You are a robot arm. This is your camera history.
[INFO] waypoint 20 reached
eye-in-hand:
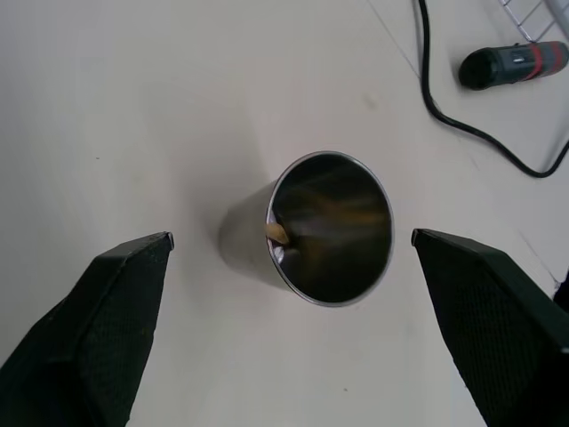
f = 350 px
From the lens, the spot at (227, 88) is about 21.9 centimetres away.
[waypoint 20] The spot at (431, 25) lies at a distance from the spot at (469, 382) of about 33.1 centimetres.
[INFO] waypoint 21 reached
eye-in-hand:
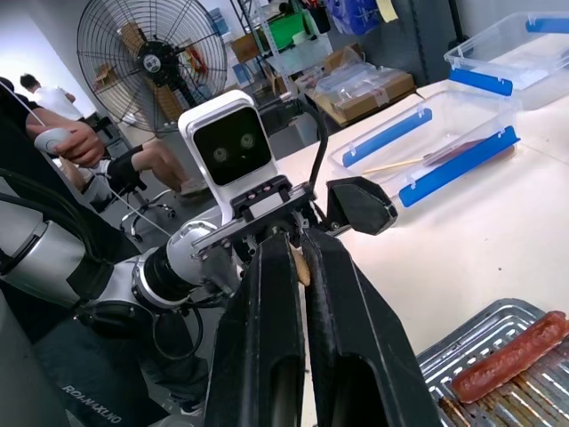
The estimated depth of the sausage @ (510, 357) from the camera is 23.3 centimetres.
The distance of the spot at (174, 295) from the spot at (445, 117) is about 47.3 centimetres.
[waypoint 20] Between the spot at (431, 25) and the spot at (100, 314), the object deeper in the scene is the spot at (431, 25).
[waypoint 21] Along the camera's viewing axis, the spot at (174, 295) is 33.4 centimetres out.
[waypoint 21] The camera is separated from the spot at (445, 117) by 54.2 centimetres.
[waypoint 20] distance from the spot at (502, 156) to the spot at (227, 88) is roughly 28.0 centimetres
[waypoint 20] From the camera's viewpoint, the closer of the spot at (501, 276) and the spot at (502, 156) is the spot at (501, 276).
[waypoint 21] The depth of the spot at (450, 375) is 25.1 centimetres.
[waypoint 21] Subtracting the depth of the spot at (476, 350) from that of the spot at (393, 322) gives -19.3 centimetres.
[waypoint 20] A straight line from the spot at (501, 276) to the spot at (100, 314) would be 7.5 centimetres long.
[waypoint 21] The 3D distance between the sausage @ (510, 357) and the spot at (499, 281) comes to 8.7 centimetres.
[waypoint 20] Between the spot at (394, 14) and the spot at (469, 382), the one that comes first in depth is the spot at (469, 382).
